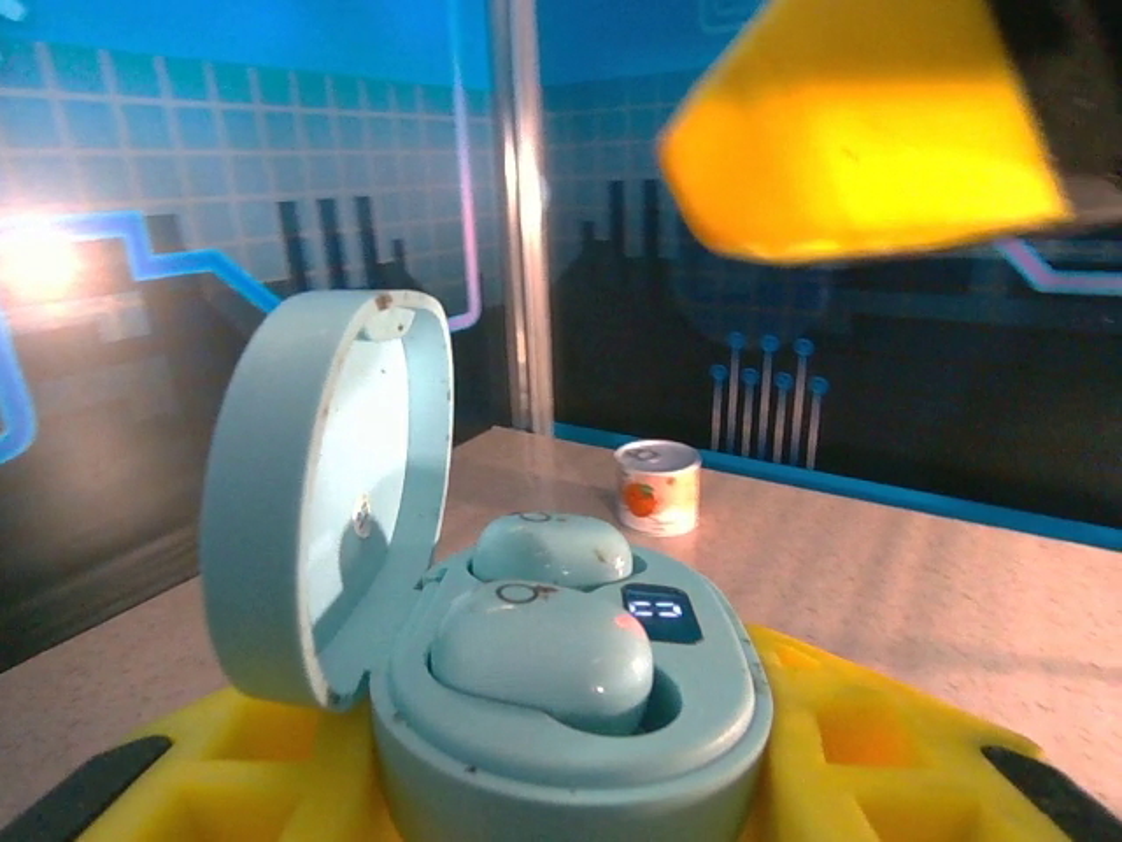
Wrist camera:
The length of the seated earbud at <551, 649> is about 2.0 centimeters.
Measured from the camera, the lid at <328, 349> is 5.8 centimeters away.
